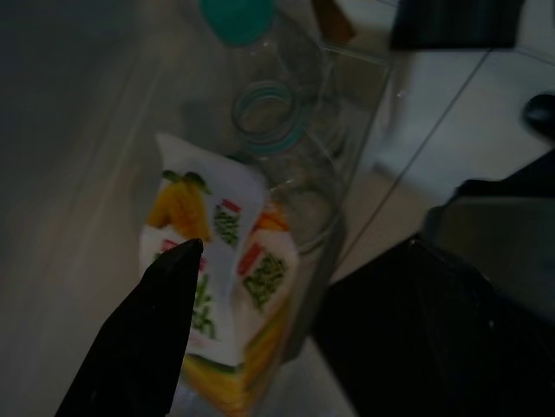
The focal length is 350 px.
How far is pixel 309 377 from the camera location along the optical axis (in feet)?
2.036

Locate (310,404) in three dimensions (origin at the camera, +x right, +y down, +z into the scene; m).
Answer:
(0.058, 0.346, 0.612)

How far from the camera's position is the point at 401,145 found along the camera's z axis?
2.119 ft

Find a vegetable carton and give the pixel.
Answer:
[227, 287]

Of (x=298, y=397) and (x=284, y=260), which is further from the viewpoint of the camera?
(x=298, y=397)

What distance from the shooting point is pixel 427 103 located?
25.35 inches

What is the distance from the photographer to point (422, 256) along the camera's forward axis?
0.098 meters

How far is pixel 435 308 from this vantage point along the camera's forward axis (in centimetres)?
9.0

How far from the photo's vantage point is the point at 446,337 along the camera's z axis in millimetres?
84

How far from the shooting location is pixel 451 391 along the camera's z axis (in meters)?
0.077

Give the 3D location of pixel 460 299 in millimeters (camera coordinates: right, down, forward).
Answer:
(42, 21, 79)

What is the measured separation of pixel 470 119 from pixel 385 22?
0.842 feet

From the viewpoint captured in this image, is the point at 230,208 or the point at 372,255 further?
the point at 372,255

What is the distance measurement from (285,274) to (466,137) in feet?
1.789

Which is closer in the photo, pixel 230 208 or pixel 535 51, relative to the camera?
pixel 230 208

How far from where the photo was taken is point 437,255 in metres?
0.092

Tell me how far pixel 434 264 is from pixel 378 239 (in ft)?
1.842

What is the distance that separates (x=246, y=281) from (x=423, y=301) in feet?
0.338
